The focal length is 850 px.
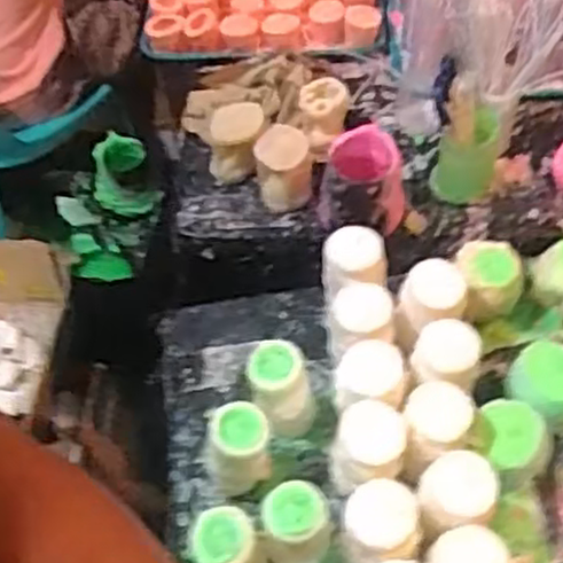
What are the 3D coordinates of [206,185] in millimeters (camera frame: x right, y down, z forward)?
(-90, -117, 1030)

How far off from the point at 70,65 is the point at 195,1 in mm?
435

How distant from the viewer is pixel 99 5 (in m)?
1.512

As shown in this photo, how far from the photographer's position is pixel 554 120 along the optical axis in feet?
3.532

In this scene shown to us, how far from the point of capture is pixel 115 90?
1.580 metres

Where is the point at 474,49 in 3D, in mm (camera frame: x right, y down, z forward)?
(227, -273, 973)

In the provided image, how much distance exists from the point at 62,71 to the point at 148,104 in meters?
0.181

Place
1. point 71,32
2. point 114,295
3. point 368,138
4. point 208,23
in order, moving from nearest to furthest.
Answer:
1. point 368,138
2. point 208,23
3. point 114,295
4. point 71,32

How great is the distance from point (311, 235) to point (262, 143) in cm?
12.2

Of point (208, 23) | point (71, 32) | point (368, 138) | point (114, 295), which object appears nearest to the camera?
point (368, 138)

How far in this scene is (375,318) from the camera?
0.807m

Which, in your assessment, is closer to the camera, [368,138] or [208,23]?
[368,138]

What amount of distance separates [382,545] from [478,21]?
576 millimetres

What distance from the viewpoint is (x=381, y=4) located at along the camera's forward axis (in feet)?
3.841

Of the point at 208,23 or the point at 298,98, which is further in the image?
the point at 208,23

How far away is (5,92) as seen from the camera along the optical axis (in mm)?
1463

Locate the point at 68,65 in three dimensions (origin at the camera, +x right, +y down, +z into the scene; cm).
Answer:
(-37.8, -38.3, 151.8)

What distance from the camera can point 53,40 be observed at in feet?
4.845

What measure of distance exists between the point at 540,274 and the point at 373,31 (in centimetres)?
44.6

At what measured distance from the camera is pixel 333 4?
1.134 metres

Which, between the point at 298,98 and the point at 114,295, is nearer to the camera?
the point at 298,98

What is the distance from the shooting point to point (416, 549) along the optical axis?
0.685 metres

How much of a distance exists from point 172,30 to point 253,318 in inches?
17.65
